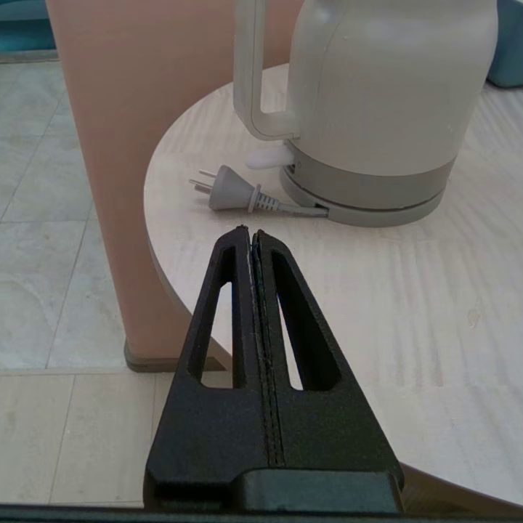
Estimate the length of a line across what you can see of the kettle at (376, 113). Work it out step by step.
Real size ≈ 15.8 cm
Edge pixels: (237, 113), (471, 113)
Apparent size = 471 - 237 = 234 px
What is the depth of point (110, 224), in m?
0.81
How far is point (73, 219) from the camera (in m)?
1.50
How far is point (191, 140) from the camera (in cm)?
44.8
